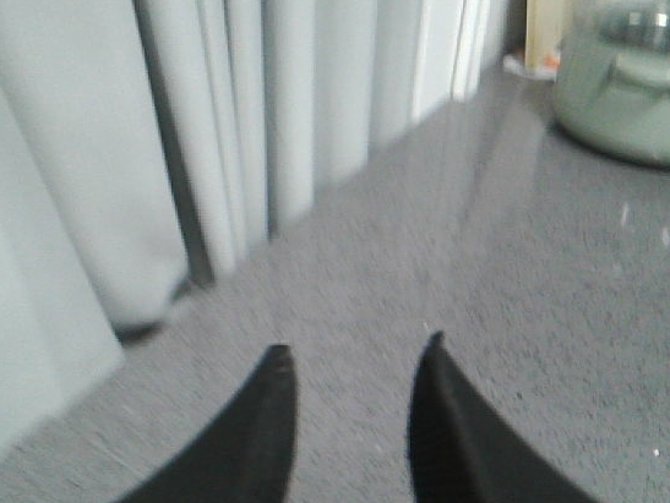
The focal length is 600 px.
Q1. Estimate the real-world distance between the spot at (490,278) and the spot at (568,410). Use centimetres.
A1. Approximately 14.4 centimetres.

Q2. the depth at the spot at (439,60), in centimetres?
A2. 77.3 centimetres.

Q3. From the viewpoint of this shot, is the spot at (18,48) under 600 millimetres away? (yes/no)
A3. yes

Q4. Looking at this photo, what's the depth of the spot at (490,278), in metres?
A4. Depth: 0.527 metres.

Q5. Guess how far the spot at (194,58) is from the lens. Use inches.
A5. Somewhere near 16.7 inches.

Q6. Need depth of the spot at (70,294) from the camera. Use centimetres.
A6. 39.1 centimetres.

